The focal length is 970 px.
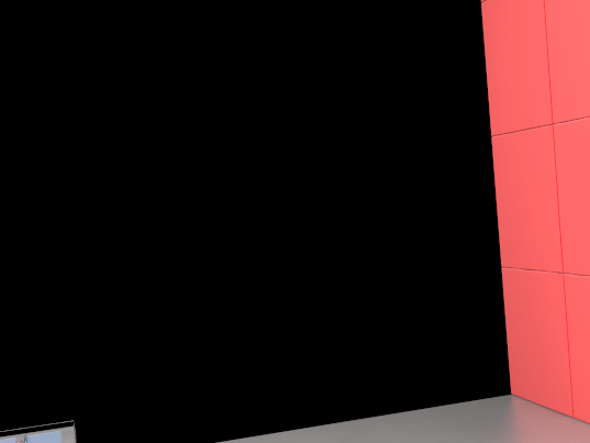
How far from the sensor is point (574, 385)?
126 inches

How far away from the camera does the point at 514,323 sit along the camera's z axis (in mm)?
3618

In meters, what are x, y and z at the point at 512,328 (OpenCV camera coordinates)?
(0.83, 0.40, 3.64)

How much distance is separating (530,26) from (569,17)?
273 millimetres

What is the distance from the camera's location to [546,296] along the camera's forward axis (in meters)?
3.34

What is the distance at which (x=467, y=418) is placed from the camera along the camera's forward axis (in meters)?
3.39

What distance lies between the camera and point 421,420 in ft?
11.3

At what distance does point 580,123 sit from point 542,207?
398mm

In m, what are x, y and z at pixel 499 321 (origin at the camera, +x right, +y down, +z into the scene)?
(0.79, 0.38, 3.69)

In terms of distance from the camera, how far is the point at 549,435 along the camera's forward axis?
303 centimetres

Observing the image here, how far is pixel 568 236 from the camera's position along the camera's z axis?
10.4 ft

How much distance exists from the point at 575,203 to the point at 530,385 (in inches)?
31.3

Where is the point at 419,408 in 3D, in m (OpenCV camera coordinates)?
(0.47, 0.70, 3.62)

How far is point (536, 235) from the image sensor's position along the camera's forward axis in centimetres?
338

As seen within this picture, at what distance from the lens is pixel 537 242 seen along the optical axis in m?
3.38
